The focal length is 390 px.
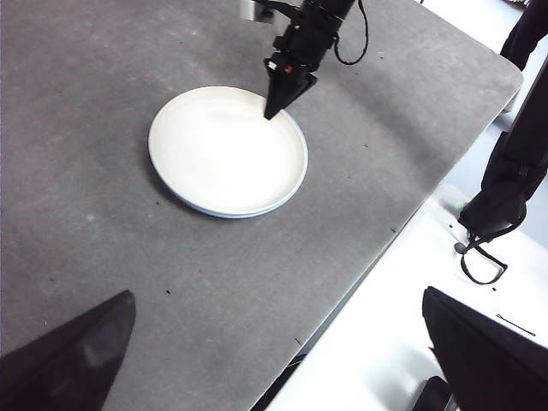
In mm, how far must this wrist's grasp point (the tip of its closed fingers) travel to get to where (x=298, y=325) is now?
353

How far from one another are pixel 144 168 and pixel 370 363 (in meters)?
0.380

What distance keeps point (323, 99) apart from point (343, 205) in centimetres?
22.5

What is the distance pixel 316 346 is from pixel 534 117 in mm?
373

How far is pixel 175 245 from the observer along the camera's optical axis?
47.9 cm

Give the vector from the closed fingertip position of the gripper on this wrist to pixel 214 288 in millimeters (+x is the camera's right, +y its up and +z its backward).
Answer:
(-79, -69, -337)

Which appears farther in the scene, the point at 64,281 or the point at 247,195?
the point at 247,195

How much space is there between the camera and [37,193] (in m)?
0.478

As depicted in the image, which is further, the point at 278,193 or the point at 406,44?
the point at 406,44

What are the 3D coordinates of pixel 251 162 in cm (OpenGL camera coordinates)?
(-4.2, 6.3, -55.7)

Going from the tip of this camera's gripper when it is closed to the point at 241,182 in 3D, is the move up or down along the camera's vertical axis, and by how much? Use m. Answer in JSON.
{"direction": "up", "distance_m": 0.062}

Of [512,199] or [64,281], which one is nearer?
[64,281]

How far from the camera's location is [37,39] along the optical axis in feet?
2.040

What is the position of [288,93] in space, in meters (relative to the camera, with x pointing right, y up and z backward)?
(0.012, 0.155, -0.538)

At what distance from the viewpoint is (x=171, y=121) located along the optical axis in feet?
1.811

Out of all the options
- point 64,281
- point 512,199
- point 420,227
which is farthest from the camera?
point 420,227

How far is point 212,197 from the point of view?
51.3 cm

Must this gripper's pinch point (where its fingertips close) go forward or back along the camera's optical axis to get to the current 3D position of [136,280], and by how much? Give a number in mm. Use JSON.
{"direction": "forward", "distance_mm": 323}

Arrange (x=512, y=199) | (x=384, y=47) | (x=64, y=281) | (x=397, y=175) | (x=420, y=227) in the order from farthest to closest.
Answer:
(x=384, y=47) → (x=397, y=175) → (x=420, y=227) → (x=512, y=199) → (x=64, y=281)

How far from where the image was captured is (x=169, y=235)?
484 mm

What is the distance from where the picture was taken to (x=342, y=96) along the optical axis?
27.83 inches

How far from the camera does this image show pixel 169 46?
68.1 cm

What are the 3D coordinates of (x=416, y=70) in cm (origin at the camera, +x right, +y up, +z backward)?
(27.9, 27.8, -80.2)

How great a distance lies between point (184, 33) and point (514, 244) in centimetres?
65.7

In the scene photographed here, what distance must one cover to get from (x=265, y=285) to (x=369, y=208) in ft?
0.671

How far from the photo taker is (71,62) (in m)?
0.611

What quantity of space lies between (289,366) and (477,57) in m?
0.805
